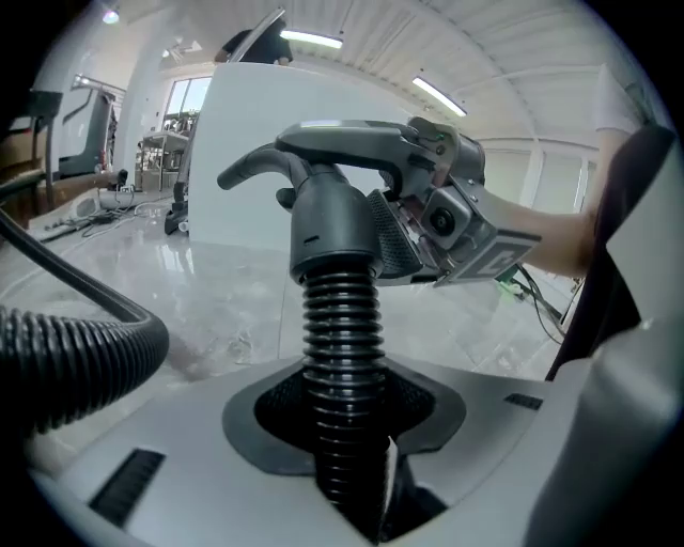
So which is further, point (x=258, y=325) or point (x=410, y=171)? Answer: point (x=258, y=325)
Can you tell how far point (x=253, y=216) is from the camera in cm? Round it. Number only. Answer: 44
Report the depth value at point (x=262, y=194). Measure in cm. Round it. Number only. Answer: 42
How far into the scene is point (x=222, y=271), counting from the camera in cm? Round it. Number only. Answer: 34
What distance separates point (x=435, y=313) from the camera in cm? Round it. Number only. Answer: 43
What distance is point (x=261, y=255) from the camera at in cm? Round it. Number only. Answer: 46
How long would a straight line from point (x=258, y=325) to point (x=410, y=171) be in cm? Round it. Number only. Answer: 29
